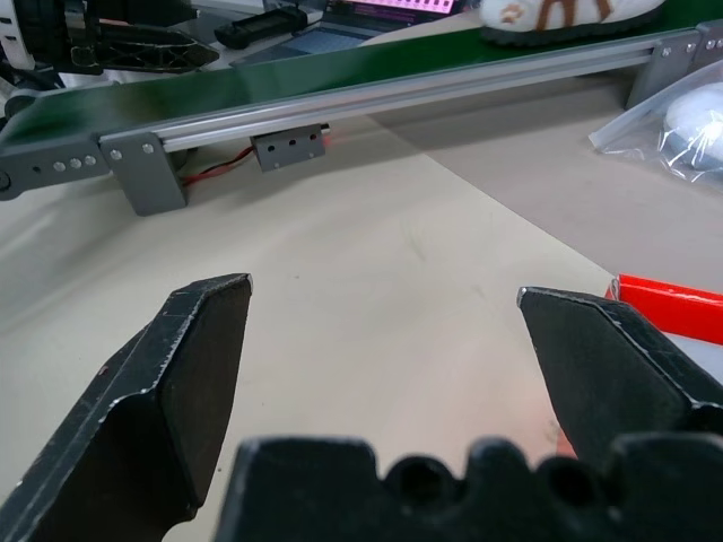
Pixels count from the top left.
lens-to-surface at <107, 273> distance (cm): 32
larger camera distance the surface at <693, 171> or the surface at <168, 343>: surface at <693, 171>
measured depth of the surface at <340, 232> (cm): 33
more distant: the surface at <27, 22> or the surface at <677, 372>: surface at <27, 22>
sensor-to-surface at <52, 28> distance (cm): 33
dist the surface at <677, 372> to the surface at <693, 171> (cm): 36
